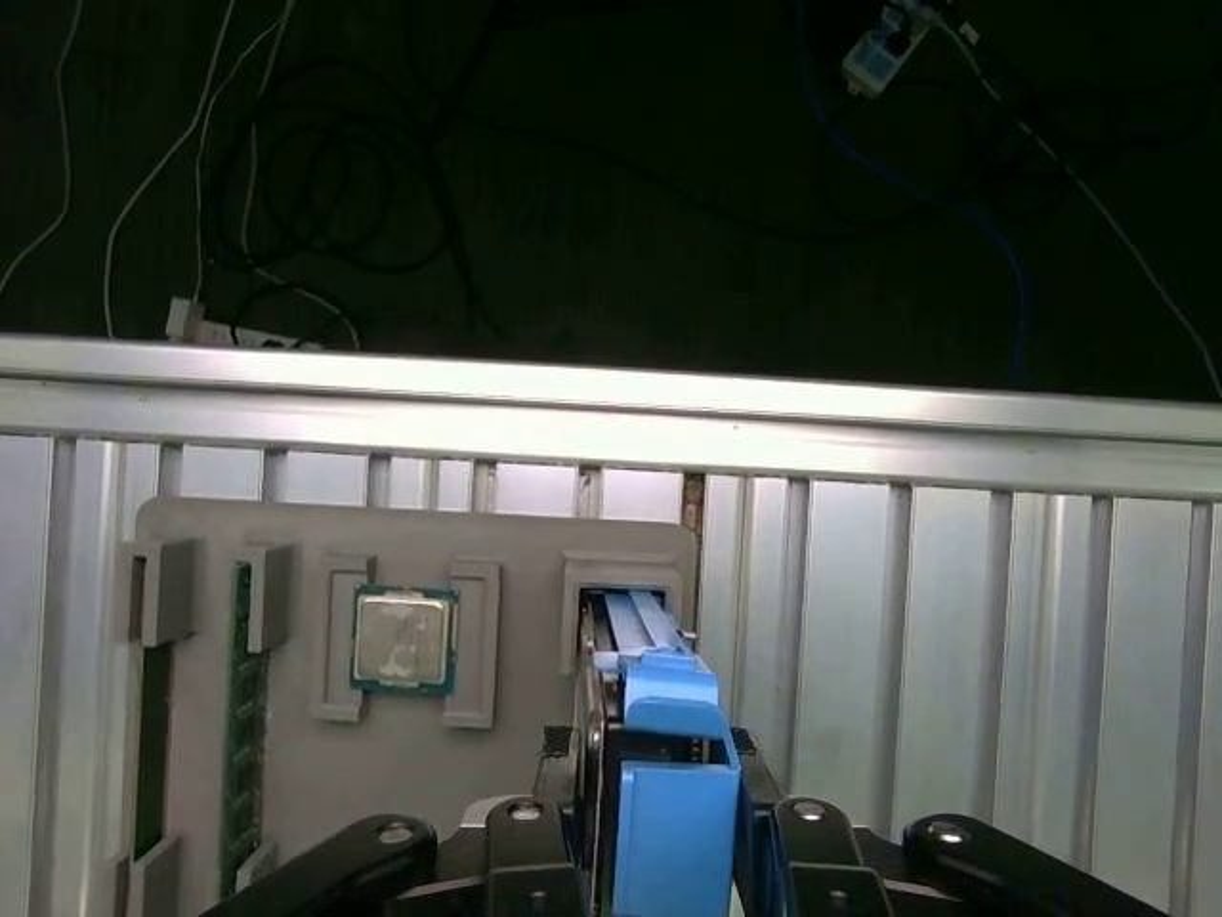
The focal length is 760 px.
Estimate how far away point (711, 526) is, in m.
0.289
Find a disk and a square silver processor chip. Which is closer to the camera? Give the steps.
Disk: at (657, 757), depth ≈ 13.1 cm
Square silver processor chip: at (405, 639), depth ≈ 26.5 cm
Compare the depths: 13.1 < 26.5
Closer to the camera: disk
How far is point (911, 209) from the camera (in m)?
1.133
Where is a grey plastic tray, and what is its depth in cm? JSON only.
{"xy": [516, 554], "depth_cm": 27.8}
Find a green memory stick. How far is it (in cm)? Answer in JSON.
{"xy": [239, 709], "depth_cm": 25.6}
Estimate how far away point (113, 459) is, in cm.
28.4
